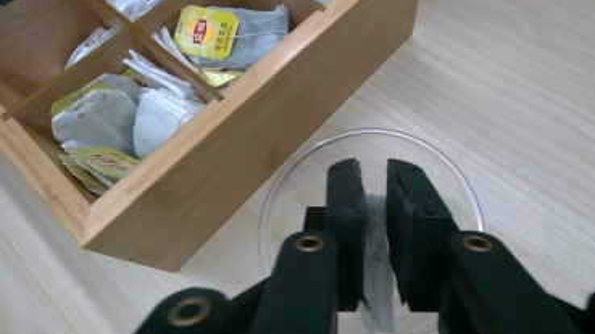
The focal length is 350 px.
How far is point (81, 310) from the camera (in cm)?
19.4
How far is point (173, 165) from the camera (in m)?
0.145
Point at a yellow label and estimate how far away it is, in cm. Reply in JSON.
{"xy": [207, 26], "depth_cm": 19.1}
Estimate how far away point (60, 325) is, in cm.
19.2
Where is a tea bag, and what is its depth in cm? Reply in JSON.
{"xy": [265, 25], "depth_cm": 19.0}
